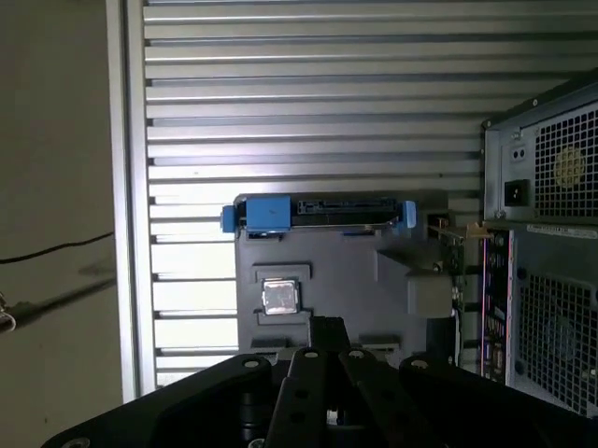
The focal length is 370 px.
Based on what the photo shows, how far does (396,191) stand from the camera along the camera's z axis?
1.229ft

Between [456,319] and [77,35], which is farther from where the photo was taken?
[77,35]

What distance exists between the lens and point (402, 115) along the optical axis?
1.229ft

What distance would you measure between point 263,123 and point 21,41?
1212 mm

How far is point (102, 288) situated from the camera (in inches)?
26.58

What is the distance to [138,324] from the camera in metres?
0.385

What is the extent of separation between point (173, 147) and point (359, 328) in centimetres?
26.4

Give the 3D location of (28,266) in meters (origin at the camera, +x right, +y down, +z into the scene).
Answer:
(-0.862, 0.121, 1.160)

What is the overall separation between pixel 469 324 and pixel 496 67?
26.6 centimetres

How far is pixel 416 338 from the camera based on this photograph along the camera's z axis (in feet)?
1.235

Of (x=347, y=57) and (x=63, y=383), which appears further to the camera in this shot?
(x=63, y=383)

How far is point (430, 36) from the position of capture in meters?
0.371

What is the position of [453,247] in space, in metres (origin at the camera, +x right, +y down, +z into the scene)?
(0.132, 0.017, 0.315)

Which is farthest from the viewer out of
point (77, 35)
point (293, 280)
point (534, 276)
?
point (77, 35)

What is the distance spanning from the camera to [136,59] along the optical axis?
14.51 inches

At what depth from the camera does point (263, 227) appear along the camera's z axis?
21.9cm

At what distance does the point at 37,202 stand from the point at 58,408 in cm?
67.1

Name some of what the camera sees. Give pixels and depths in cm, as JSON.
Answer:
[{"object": "holder", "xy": [327, 270], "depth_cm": 37.3}]
